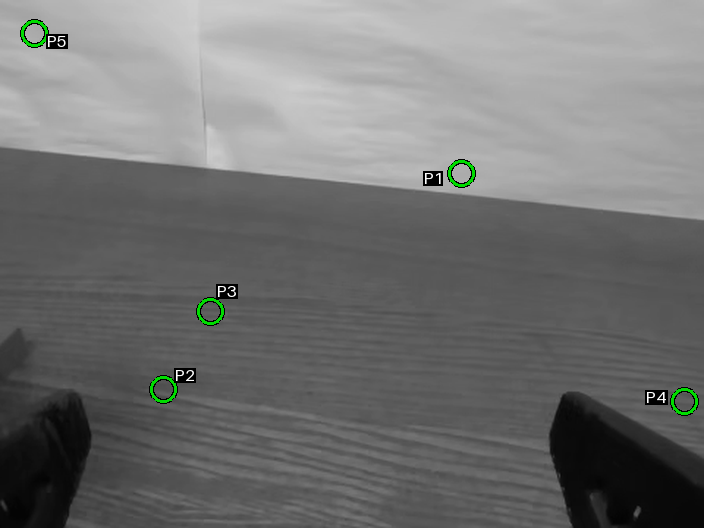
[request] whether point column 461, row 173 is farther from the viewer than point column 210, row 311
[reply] Yes.
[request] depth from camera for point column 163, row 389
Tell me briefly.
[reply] About 31.3cm.
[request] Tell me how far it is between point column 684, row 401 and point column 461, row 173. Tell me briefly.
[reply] Somewhere around 35.4cm.
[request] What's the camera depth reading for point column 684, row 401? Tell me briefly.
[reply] Approximately 35.3cm.
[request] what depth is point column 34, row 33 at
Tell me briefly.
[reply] Close to 56.3cm.
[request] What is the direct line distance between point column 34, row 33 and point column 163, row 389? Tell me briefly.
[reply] roughly 51.7cm
